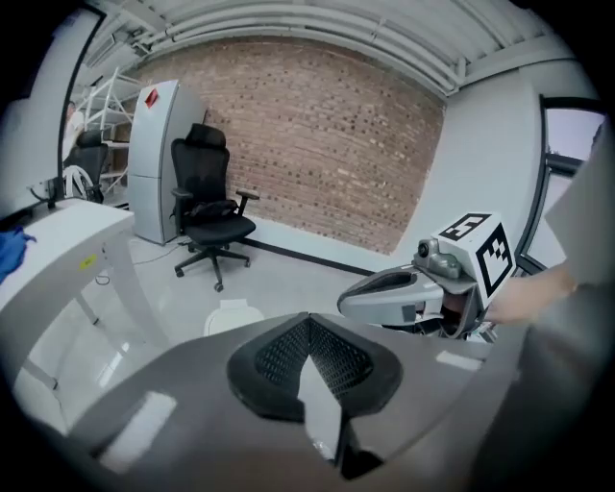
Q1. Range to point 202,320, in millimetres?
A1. 728

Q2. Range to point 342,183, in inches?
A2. 56.6

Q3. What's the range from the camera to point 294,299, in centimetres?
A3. 116.3

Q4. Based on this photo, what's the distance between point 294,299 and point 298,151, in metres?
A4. 1.401

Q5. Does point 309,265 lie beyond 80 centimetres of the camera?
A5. Yes

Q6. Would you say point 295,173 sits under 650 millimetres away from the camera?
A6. No

